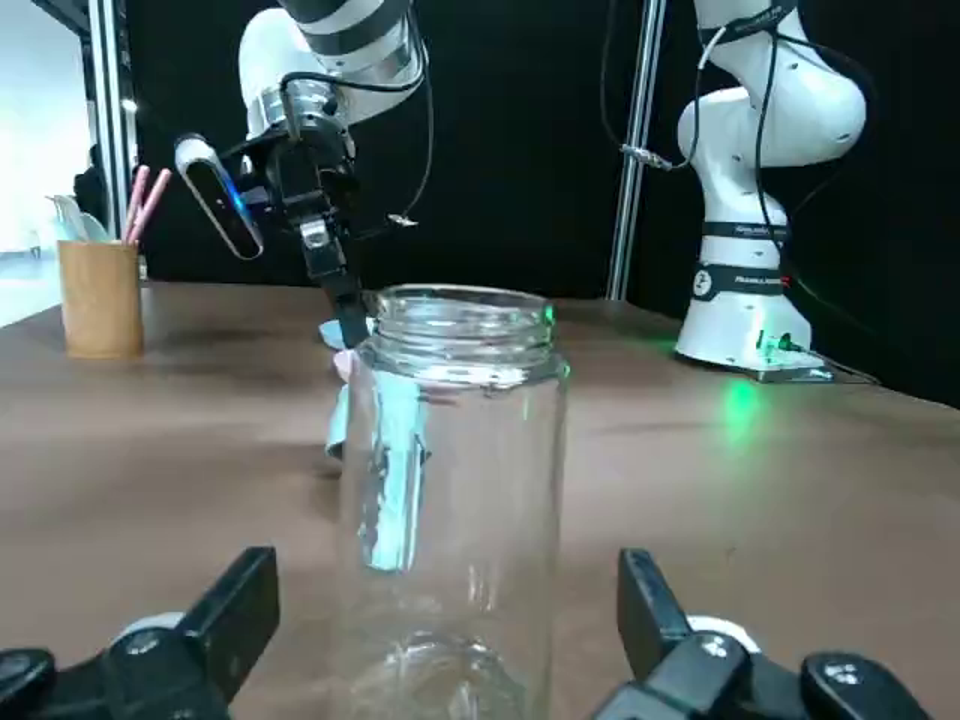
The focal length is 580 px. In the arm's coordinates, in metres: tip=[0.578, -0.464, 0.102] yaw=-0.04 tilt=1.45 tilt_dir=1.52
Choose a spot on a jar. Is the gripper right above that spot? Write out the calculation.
Jar: at (459, 497)
Spot straight below the gripper: (451, 556)
Gap right in the picture ≈ 0.001 m
Gap up in the picture ≈ -0.004 m
Picture right, in the arm's axes = (cos(yaw), sin(yaw)) = (cos(-0.04), sin(-0.04)) = (0.999, -0.040)
Picture up, in the arm's axes = (-sin(yaw), cos(yaw)) = (0.040, 0.999)
Move = gap right * picture right + gap up * picture up = 0.001 * (0.999, -0.040) + (-0.004) * (0.040, 0.999) = (0.001, -0.004) m
Target = tip + move = (0.578, -0.464) + (0.001, -0.004) = (0.579, -0.468) m
Length of the move = sqrt(0.001^2 + (-0.004)^2) = 0.004 m
Lined up (within 0.02 m)? 0.004 < 0.02, so yes
